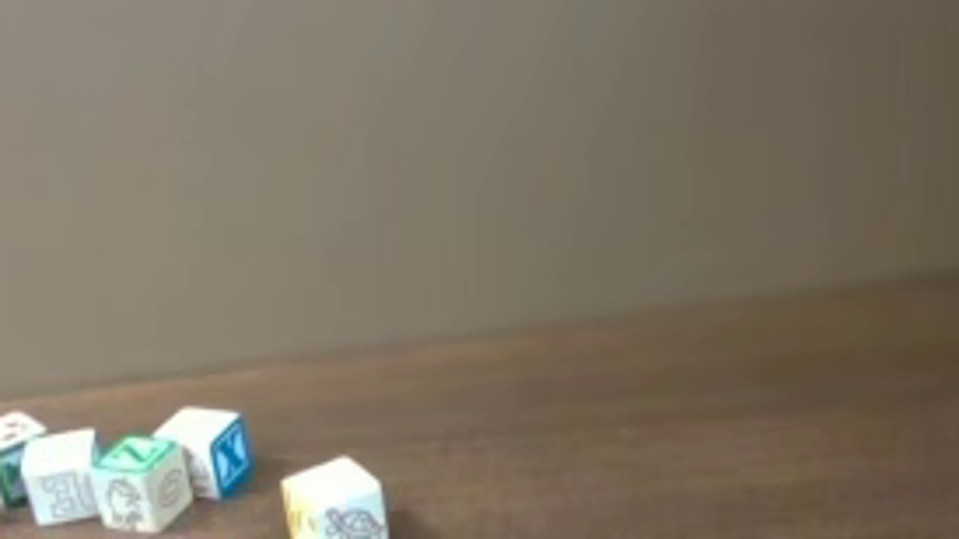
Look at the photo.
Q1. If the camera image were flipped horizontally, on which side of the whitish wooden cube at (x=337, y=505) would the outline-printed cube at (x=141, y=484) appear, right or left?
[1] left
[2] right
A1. [2]

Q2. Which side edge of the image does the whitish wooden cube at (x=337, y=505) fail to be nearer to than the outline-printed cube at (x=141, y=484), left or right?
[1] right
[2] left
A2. [2]

